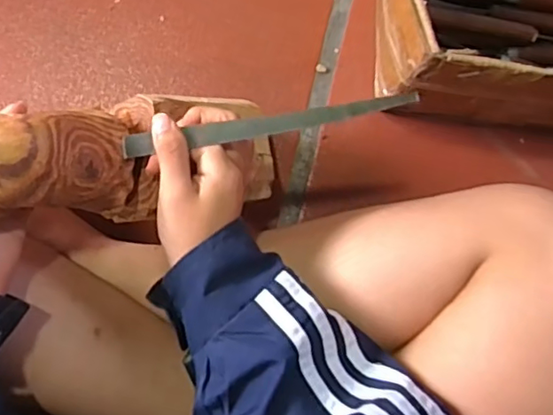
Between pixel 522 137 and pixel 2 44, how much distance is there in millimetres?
505

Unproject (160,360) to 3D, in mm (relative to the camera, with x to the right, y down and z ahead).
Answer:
(-82, 103, 417)

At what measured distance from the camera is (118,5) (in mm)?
513

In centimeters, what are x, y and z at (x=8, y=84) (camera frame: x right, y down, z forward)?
(-24.9, -11.3, 50.1)

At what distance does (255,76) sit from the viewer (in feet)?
1.75

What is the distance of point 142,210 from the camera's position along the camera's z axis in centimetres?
40.4

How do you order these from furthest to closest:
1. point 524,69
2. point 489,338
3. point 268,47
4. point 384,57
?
point 268,47, point 384,57, point 524,69, point 489,338

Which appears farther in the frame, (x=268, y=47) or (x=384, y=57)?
(x=268, y=47)

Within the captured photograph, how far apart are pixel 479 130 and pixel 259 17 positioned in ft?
0.79

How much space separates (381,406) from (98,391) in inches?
7.37

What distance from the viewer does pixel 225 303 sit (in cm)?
35.7

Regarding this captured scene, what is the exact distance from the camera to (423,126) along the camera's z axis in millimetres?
551

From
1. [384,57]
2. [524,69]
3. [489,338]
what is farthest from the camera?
[384,57]

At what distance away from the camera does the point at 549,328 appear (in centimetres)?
35.2

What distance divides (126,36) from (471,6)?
323 millimetres

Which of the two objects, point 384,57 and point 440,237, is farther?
point 384,57

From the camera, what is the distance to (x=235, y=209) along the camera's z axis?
1.193 feet

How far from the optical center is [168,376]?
0.42 metres

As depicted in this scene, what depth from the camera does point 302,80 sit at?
53.8 cm

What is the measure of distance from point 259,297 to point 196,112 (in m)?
0.13

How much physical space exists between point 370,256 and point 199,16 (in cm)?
28.9

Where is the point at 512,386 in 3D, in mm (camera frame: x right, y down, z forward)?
(133, 98, 358)
